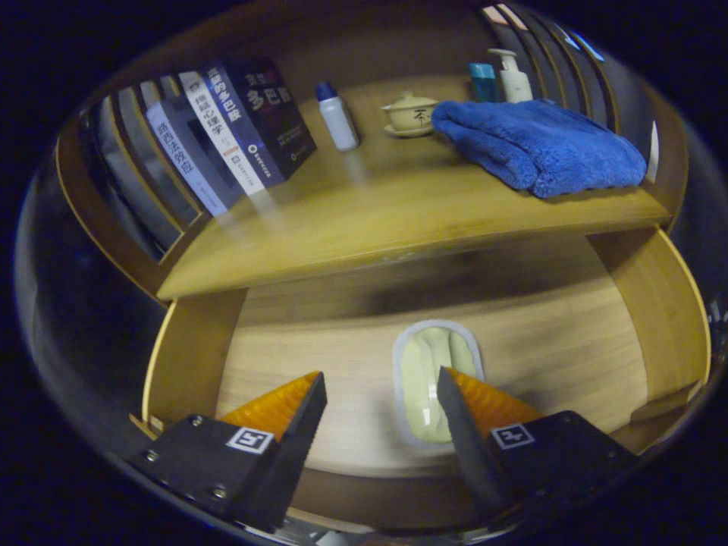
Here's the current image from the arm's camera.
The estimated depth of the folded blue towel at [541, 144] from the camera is 4.2 in.
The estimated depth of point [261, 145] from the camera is 9.9 in.
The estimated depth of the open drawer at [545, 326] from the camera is 7.0 in.
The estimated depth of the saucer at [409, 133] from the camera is 11.0 in.
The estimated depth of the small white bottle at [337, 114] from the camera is 10.6 in.
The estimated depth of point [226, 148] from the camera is 9.8 in.
